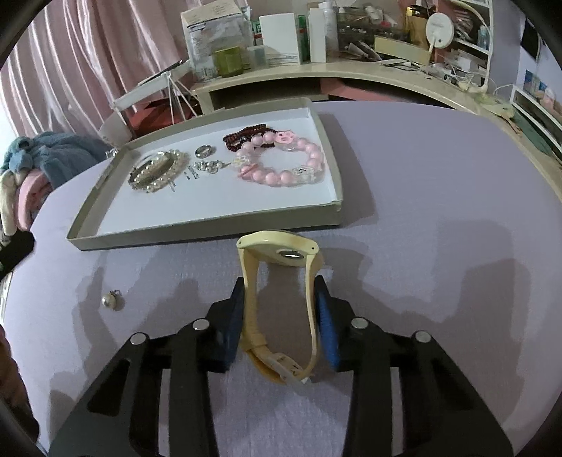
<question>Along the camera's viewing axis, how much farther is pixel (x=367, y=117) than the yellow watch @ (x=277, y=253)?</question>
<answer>Around 5.1 inches.</answer>
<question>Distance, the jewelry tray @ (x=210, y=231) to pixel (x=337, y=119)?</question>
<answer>Around 8.4 inches.</answer>
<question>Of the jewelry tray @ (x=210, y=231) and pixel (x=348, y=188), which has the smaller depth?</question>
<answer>The jewelry tray @ (x=210, y=231).</answer>
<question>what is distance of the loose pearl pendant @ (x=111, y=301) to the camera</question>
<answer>Around 5.3 inches.</answer>
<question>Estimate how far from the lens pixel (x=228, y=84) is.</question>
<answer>Around 19.3 inches.</answer>
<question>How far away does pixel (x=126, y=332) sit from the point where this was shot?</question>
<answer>Around 4.8 inches.</answer>
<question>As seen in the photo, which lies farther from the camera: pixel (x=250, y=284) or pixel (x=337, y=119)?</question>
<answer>Pixel (x=337, y=119).</answer>
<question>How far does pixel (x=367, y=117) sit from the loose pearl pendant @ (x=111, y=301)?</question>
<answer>Around 13.9 inches.</answer>
